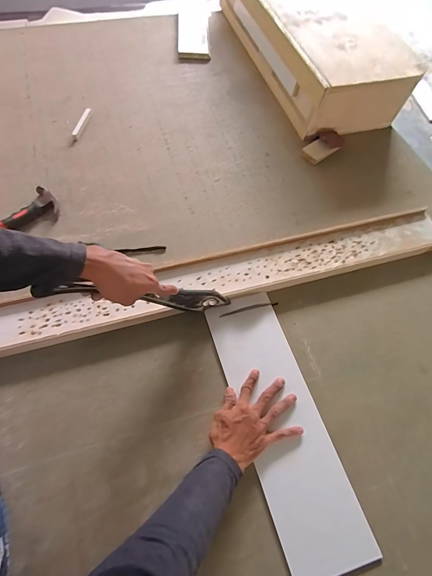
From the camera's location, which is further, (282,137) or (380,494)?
(282,137)

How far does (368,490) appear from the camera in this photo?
57.1 centimetres

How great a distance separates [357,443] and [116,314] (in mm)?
520

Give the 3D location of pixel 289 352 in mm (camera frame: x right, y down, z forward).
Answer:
(148, 133, 667)

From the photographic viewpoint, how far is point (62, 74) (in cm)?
101.1

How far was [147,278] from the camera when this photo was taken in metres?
0.46

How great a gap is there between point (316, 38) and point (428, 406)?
39.94 inches

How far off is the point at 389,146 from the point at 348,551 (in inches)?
39.96

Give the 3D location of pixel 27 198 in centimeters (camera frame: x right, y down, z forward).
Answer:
(-49.4, -23.4, 78.3)

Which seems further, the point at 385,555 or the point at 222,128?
the point at 222,128

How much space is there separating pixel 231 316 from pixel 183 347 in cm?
12.3

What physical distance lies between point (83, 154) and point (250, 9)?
808 mm

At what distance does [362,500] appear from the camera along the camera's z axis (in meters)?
0.56

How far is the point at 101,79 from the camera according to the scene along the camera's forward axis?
3.296ft

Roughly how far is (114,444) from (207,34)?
137.5 centimetres

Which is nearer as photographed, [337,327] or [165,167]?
[337,327]

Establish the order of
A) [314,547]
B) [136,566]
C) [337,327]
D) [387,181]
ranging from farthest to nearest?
[387,181] > [337,327] > [314,547] > [136,566]

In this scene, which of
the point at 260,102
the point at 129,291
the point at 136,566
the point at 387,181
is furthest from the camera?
the point at 260,102

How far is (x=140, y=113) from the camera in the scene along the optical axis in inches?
37.70

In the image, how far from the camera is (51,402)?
0.57 m

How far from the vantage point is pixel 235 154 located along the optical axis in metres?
0.93

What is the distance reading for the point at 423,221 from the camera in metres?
0.85

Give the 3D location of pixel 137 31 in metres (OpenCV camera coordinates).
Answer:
(-0.297, -0.955, 1.158)
